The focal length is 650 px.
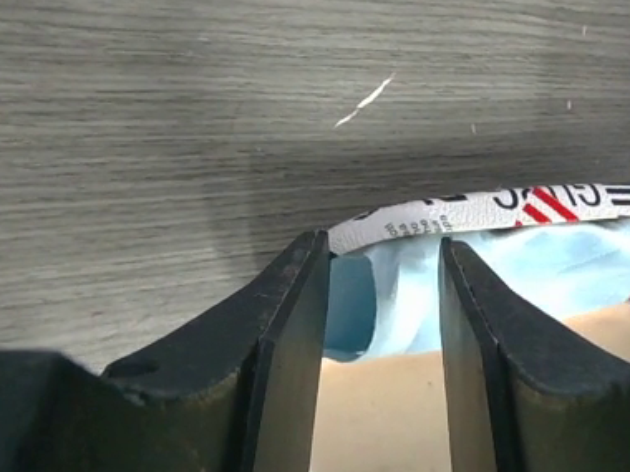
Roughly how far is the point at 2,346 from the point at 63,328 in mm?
14

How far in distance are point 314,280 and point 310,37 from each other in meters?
0.085

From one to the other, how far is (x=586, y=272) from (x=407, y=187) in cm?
6.1

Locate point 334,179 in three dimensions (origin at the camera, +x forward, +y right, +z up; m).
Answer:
(0.197, 0.006, 0.017)

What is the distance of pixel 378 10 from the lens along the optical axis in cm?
18.7

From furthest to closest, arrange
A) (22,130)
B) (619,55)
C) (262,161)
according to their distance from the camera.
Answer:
(619,55)
(262,161)
(22,130)

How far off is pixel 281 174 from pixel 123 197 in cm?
4.3

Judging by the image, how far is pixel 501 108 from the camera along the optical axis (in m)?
0.213

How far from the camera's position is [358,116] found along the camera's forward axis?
0.637 ft

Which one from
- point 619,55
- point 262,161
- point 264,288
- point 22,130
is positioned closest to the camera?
point 264,288

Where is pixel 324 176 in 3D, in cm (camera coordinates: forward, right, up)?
(19.5, 0.3, 1.8)

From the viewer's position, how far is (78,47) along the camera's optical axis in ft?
0.531

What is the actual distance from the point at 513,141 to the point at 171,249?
0.119 meters

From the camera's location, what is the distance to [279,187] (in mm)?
191

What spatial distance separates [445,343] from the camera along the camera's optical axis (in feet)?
0.433

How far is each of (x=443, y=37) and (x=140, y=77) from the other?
3.64 inches

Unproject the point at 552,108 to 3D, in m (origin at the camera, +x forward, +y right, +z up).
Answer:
(0.221, 0.085, 0.045)

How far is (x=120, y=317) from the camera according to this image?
18.4cm

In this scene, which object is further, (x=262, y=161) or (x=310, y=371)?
(x=262, y=161)

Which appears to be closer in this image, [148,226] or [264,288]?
[264,288]

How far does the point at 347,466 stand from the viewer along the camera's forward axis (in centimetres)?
18.9

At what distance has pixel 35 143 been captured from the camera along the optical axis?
0.165 meters

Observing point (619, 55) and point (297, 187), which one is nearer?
point (297, 187)
